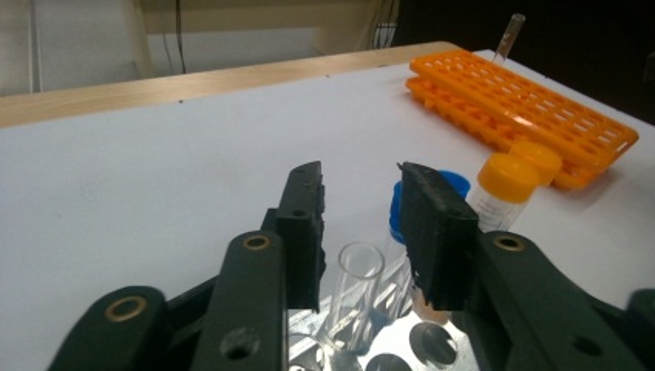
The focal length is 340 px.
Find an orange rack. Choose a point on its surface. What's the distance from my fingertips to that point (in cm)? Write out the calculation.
Where the fingertips would meet: at (357, 191), depth ≈ 11.2 cm
Orange rack: at (505, 110), depth ≈ 36.1 cm
Ahead = object depth - fingertip depth = 36.1 - 11.2 = 24.9 cm
Right of the fingertips ≈ 18.3 cm
Down from the fingertips ≈ -8.3 cm
Total distance = sqrt(ahead^2 + right^2 + down^2) = sqrt(24.9^2 + 18.3^2 + (-8.3)^2) = 32.0 cm
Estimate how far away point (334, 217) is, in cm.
27.6
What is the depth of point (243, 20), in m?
1.519
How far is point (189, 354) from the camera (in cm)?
6.2
